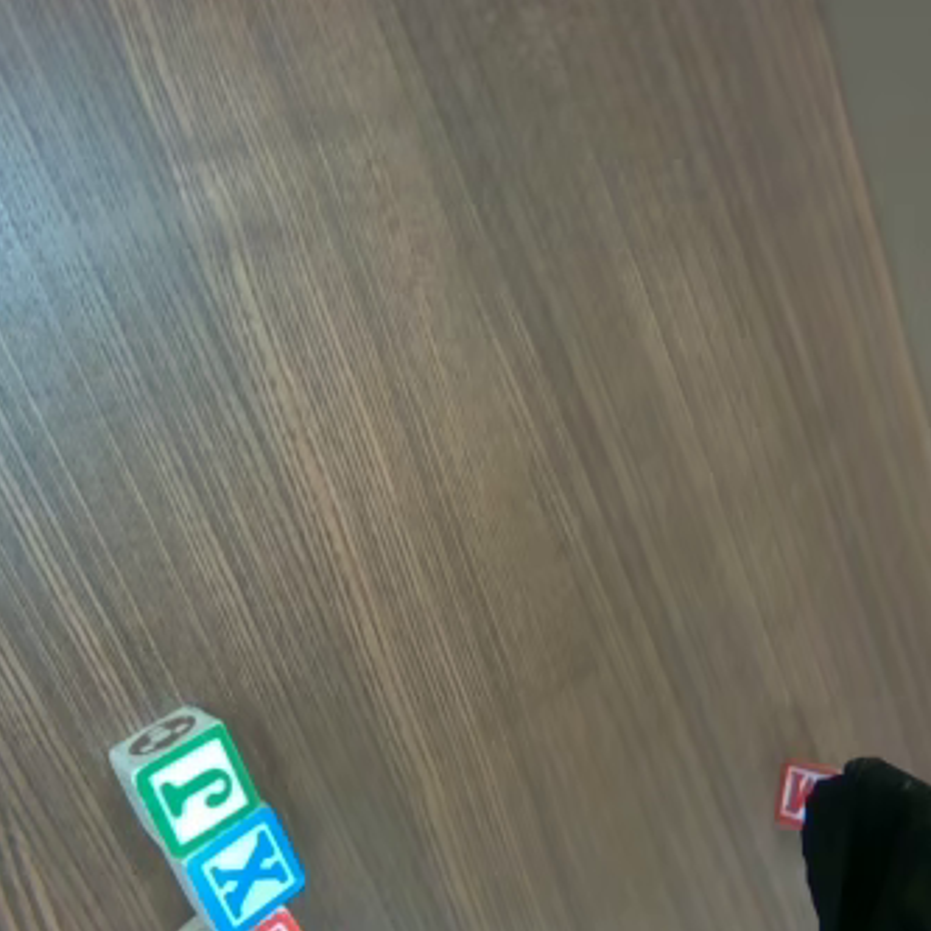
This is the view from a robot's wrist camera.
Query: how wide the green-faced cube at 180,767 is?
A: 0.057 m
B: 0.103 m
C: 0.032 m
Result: C
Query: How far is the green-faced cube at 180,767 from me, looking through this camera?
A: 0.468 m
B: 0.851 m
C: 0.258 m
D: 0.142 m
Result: C
